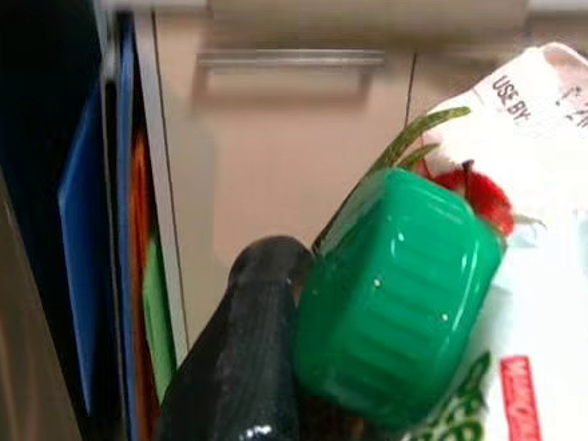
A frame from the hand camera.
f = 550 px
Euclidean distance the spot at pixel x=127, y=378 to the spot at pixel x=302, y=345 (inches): 27
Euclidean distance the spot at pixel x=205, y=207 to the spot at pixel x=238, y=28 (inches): 9
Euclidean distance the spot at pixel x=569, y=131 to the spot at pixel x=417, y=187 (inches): 1
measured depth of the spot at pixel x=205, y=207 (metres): 0.68
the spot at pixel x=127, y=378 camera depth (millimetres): 682
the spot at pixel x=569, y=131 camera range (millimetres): 77
